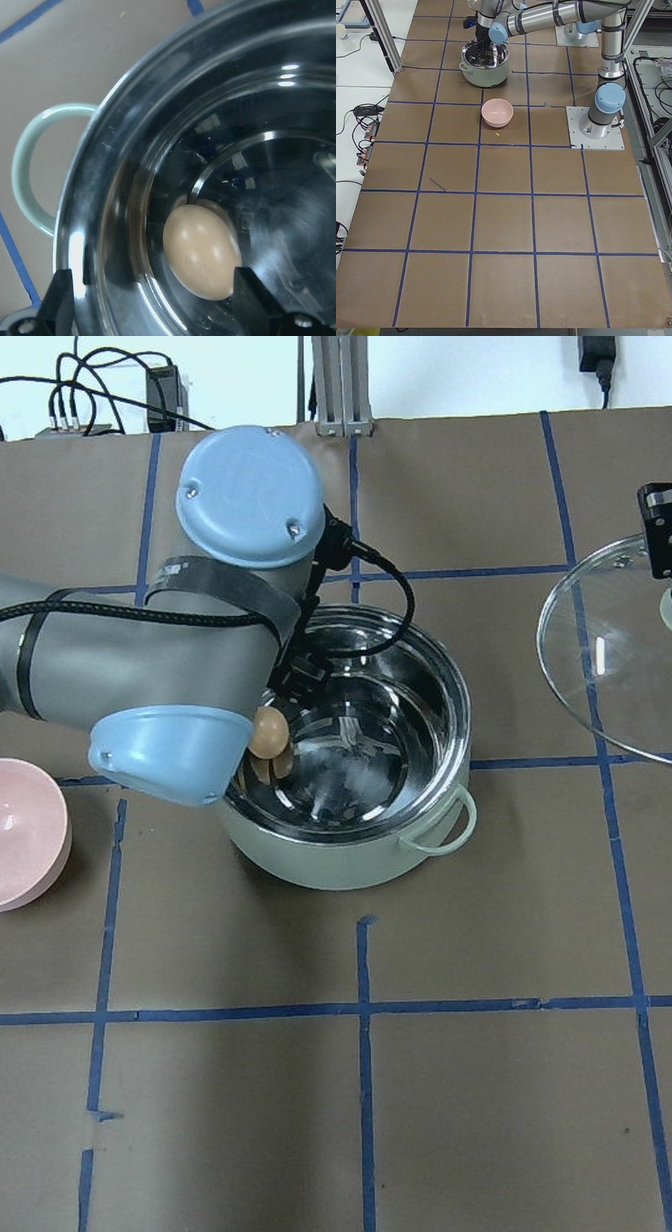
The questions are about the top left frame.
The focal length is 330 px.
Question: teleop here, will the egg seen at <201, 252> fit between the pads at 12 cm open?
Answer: Yes

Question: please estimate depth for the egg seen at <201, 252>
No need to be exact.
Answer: 21 cm

